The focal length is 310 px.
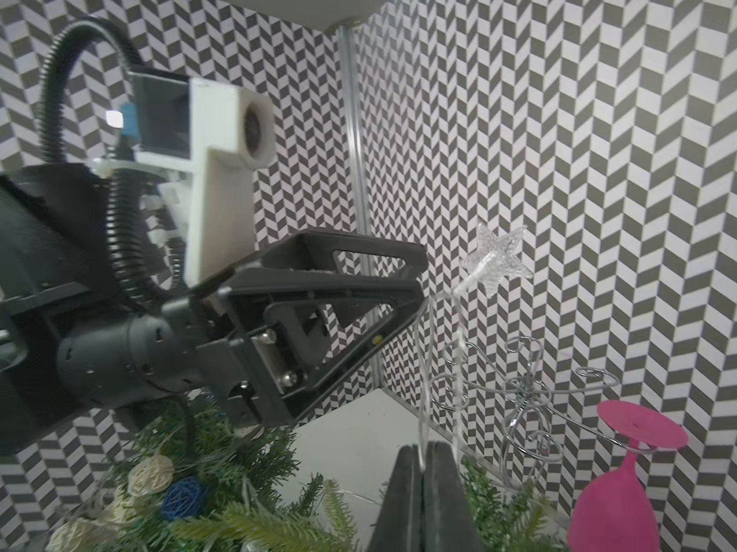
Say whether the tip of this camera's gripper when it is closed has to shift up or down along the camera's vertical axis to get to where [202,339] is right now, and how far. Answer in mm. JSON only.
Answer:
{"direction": "up", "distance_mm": 26}

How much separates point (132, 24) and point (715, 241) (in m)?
0.90

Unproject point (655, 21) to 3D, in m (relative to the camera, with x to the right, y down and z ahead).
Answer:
(0.312, -0.259, 0.316)

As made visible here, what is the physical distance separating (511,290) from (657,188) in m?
0.23

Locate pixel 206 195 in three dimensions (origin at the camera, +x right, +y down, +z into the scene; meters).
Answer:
(-0.072, -0.034, 0.146)

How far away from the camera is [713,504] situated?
337mm

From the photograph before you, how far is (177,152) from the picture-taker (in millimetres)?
145

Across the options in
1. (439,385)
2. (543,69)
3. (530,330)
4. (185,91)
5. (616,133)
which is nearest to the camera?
(185,91)

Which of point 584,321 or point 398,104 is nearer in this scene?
point 584,321

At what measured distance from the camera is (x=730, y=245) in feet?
0.95

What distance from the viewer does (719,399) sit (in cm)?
31.6

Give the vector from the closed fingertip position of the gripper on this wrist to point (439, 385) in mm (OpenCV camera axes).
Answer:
(161, 194, 640)

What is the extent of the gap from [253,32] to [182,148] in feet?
2.28

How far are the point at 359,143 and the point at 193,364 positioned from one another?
0.78m

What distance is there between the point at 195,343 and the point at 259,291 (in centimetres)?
3.7

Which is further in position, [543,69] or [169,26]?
[169,26]

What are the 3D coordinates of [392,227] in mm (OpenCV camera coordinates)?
(64, -114, 781)

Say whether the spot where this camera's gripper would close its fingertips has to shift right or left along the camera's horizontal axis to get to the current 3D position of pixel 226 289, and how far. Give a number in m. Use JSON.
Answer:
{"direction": "left", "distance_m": 0.070}

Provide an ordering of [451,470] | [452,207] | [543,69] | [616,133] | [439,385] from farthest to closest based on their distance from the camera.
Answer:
[439,385] → [452,207] → [543,69] → [616,133] → [451,470]

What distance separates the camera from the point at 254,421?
0.489 ft

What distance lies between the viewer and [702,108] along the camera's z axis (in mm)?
295

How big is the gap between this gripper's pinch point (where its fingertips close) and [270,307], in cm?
8.3

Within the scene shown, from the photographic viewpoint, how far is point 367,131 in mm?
796

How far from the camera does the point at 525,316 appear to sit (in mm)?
503

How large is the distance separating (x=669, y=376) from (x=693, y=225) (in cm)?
17.2

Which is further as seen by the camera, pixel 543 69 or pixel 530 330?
pixel 530 330

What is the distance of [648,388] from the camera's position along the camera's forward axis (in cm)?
37.0
